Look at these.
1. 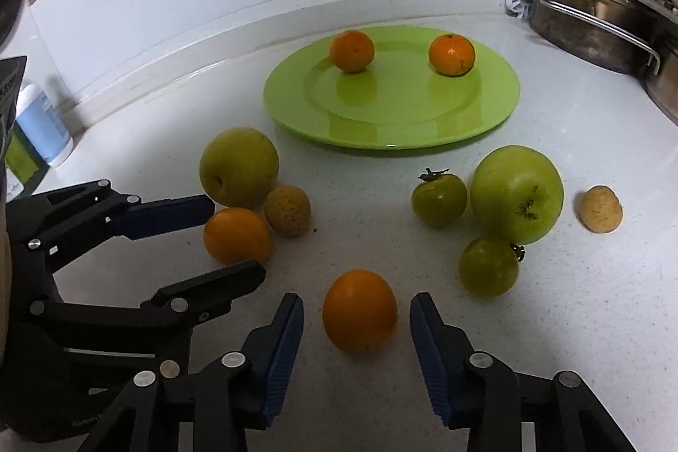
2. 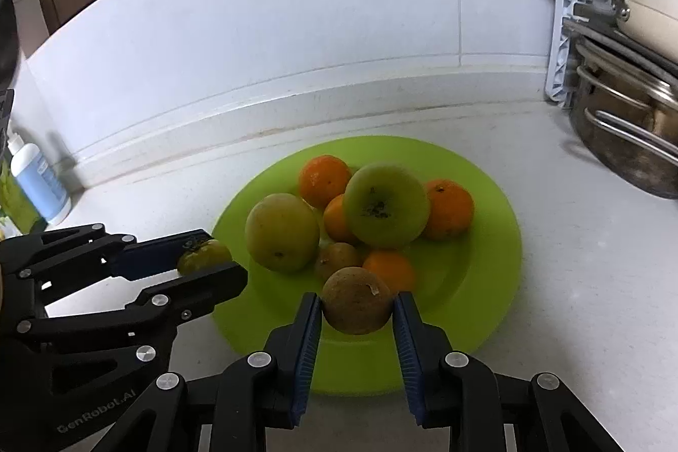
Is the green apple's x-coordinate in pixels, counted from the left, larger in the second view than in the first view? no
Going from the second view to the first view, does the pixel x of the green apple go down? no
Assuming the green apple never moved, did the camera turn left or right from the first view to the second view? right
